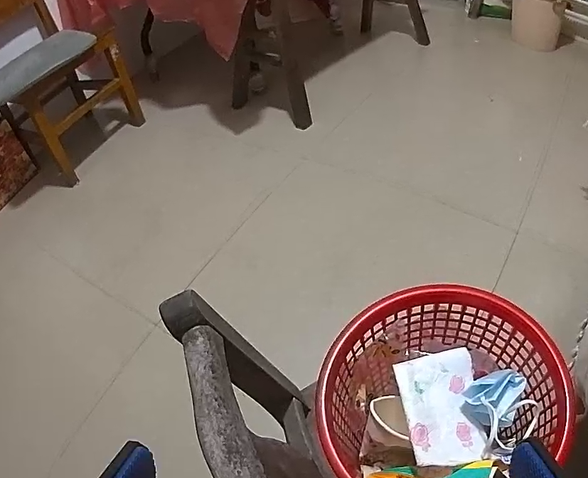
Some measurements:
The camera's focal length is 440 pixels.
Tell me how much more distant point (366,140) is than point (337,235). Report lengths in cm. Number only.
Answer: 22.9
does point (35,113) exceed 50 cm in distance from the camera
Answer: Yes
How far is point (35,113) to point (227,438)? Report lengths in cm. Number only.
Answer: 127.8
Need to know if point (227,438) is further from the camera than point (79,297).
Answer: No
distance camera point (510,117)
Report lengths in cm. Number only.
Answer: 123.6
Please tell me the depth of point (559,256) as seen from the camera. Report lengths in cm. Number only.
Answer: 86.4
